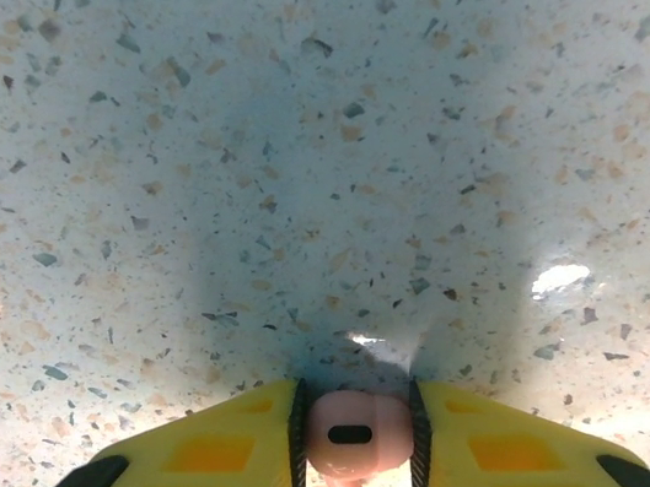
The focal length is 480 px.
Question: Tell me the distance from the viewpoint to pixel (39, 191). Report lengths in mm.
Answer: about 86 millimetres

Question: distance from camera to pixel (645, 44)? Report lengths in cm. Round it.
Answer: about 6 centimetres

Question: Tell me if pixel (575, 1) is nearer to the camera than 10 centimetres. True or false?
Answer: true

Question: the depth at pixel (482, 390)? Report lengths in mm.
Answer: about 90 millimetres

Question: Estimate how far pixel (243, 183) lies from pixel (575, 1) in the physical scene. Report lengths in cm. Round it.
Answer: about 6 centimetres

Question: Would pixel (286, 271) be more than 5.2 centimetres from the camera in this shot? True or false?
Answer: true

